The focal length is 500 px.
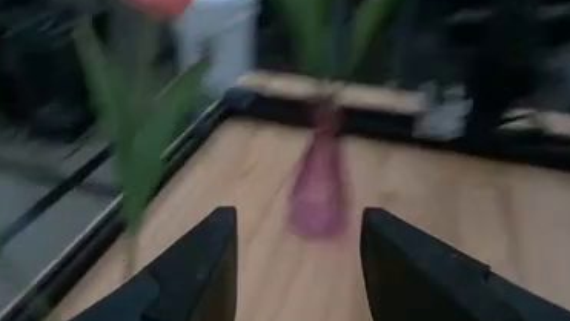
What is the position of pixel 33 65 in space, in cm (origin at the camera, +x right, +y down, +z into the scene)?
(-113.4, -42.8, 216.2)

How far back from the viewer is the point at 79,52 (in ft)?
7.219

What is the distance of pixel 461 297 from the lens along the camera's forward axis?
0.068 metres

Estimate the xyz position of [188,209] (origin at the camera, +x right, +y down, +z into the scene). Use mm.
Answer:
(-109, 55, 554)

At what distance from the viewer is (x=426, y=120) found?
0.710 metres

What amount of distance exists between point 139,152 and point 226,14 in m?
2.279

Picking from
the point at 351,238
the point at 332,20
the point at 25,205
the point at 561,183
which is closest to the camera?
the point at 332,20

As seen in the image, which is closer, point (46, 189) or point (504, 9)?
point (504, 9)

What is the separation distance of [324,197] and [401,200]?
0.401ft

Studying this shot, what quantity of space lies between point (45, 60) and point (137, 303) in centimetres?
237.8

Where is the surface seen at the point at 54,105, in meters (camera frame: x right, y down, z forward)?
(-1.087, -0.261, 2.279)

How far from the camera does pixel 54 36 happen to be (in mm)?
2083

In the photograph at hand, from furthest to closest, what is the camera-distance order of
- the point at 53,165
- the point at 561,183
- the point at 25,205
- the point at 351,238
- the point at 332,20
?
the point at 53,165
the point at 25,205
the point at 561,183
the point at 351,238
the point at 332,20

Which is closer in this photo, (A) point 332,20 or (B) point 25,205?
(A) point 332,20

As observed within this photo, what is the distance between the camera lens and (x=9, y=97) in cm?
232.3

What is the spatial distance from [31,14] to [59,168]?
2.611 ft

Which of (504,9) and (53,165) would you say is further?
(53,165)

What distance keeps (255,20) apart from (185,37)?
0.374m

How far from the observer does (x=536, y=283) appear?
47.7 cm

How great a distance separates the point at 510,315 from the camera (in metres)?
0.063

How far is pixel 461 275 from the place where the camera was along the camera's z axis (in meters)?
0.074

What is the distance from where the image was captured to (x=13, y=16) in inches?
88.98

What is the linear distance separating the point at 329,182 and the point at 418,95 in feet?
1.227
